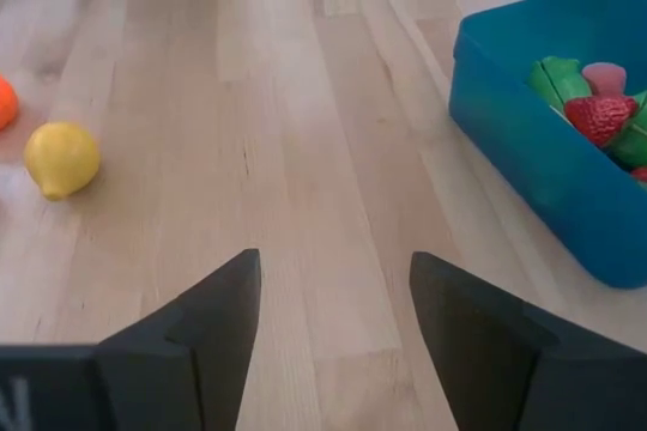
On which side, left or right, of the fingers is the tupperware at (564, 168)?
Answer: Right
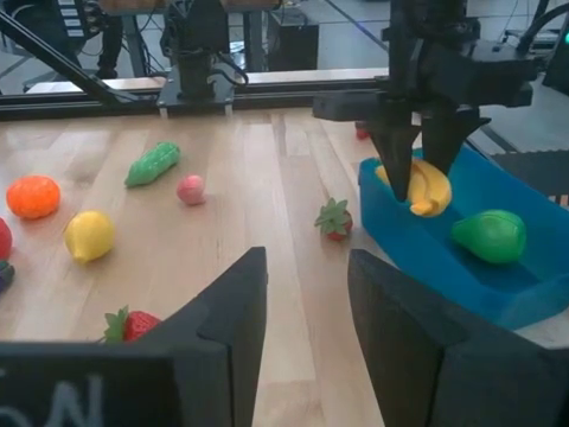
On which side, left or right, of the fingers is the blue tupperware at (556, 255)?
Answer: Right
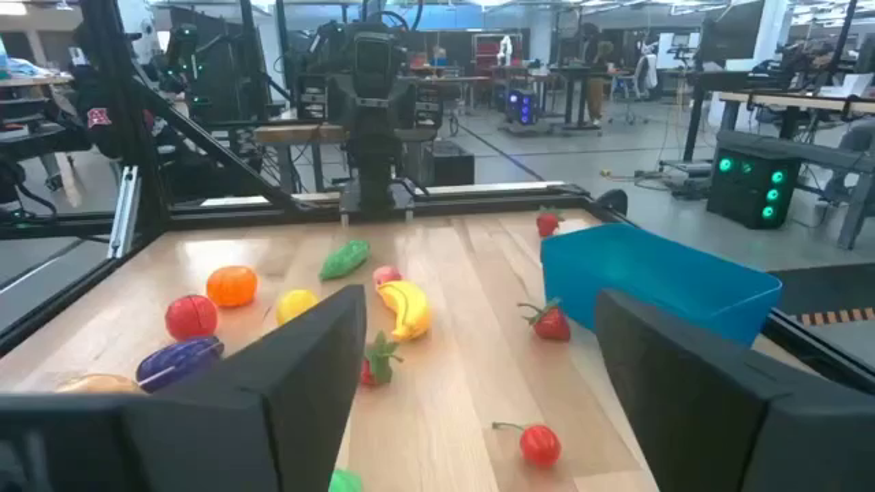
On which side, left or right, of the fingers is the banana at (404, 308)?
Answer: Left
